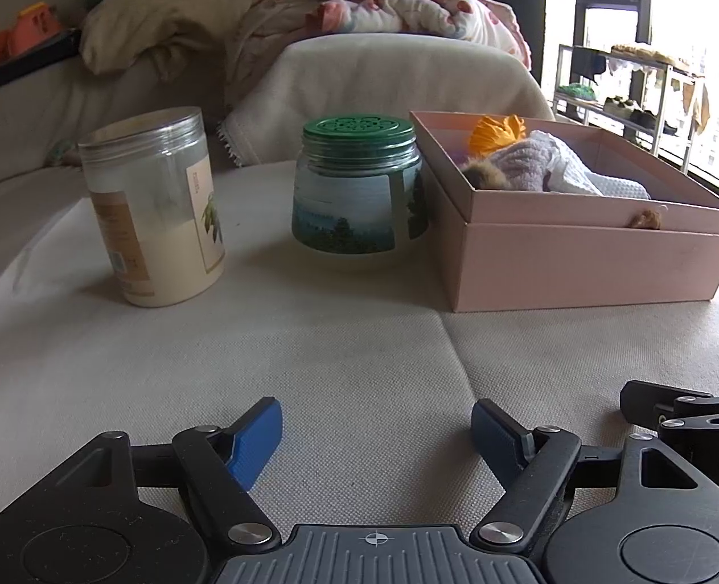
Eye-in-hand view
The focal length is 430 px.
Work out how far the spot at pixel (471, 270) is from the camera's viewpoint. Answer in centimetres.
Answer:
~20.7 cm
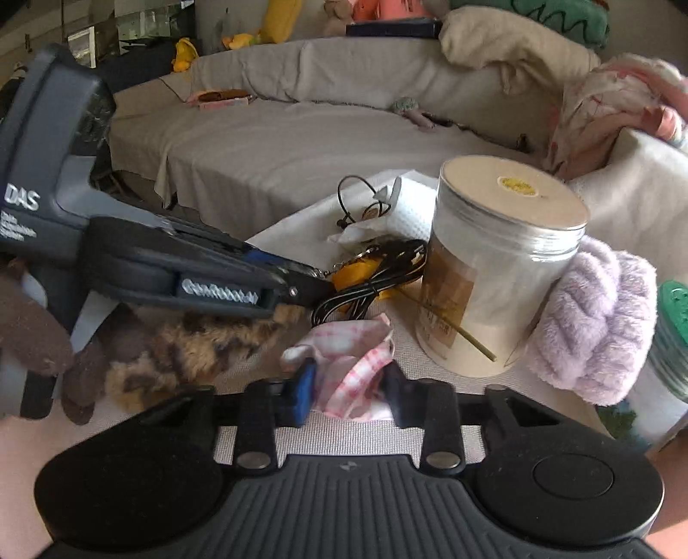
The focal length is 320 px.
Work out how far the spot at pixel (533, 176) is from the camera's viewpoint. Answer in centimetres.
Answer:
~13.6 cm
